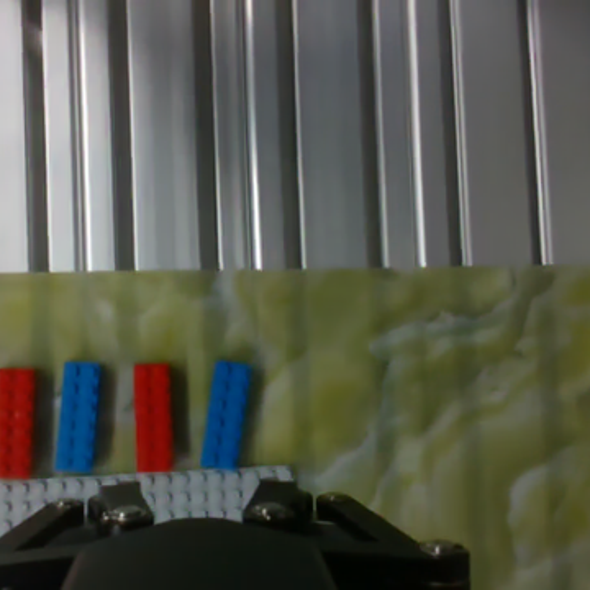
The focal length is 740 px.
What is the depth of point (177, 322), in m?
0.343
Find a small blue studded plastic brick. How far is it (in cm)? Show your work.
Position in the image: (231, 379)
Edge pixels: (218, 468), (234, 362)
Size in pixels = √((234 − 218)² + (468 − 362)²) = 107 px
Actual size ≈ 4.8 cm
Distance from the camera = focal length × actual size / size in pixels = 740 × 4.8 / 107 = 33.2 cm
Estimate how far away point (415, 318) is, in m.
0.350
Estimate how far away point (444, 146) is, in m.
0.357
